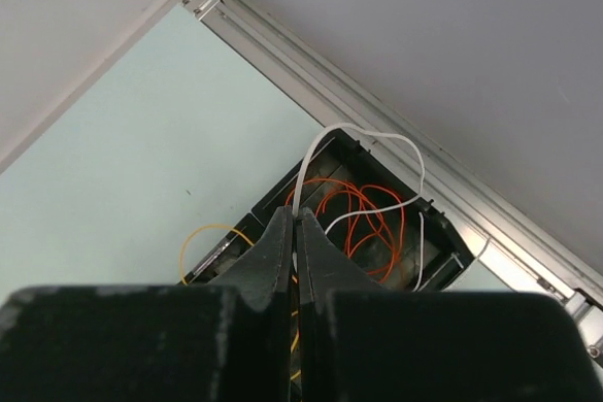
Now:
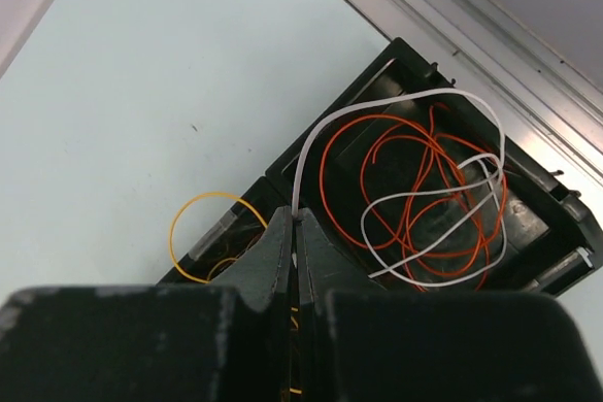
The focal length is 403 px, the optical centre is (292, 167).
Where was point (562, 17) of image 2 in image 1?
[433, 120]
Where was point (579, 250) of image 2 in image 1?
[454, 256]
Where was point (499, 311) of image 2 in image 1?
on the gripper
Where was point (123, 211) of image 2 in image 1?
[121, 260]
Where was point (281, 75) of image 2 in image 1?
[257, 155]
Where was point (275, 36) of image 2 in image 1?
[253, 128]
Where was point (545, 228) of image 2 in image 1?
[437, 251]
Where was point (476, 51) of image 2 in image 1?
[388, 141]
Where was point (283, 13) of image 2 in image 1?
[259, 114]
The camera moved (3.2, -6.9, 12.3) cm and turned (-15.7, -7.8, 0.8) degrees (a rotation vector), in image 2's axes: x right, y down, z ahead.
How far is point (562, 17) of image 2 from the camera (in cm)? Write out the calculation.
Same point in image 1: (433, 120)
Lens distortion: too large to triangulate
Depth by eye ~ 26.5 cm
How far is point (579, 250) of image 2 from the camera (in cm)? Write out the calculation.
Same point in image 1: (454, 256)
Lens distortion: too large to triangulate
Depth by eye ~ 23.2 cm
